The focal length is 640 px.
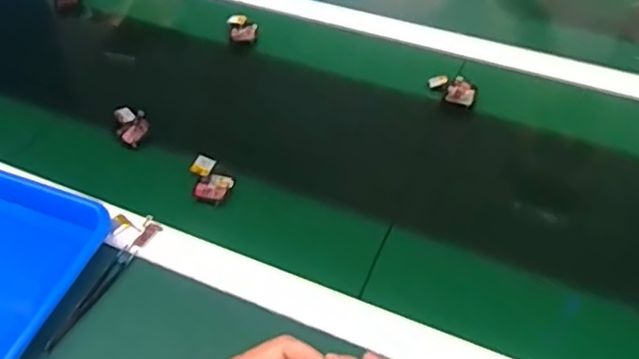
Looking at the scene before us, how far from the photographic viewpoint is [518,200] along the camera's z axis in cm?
120.3

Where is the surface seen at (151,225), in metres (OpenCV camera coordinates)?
(-0.165, 0.045, 0.612)

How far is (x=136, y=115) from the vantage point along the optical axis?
27.41 inches

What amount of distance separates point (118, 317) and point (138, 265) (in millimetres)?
51

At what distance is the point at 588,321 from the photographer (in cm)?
56.6

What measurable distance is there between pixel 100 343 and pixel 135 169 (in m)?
0.185

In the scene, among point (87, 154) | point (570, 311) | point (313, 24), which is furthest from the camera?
point (313, 24)

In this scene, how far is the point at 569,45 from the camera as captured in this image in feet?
3.057

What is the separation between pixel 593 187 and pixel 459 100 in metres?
0.539

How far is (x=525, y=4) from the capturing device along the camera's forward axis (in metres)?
0.958

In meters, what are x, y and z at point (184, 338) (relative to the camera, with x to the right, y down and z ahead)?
(-0.134, 0.155, 0.623)

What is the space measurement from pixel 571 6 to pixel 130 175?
0.899 meters

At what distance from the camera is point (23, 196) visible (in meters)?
0.617

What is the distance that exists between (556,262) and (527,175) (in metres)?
0.168

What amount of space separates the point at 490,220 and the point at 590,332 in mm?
656

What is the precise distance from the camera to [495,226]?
1216 millimetres

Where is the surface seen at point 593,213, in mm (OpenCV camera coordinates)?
(480, 59, 1185)

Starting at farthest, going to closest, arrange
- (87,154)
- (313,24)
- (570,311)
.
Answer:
(313,24), (87,154), (570,311)

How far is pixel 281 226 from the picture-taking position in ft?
2.039

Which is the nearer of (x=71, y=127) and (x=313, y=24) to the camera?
(x=71, y=127)

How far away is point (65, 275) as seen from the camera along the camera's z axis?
1.757ft
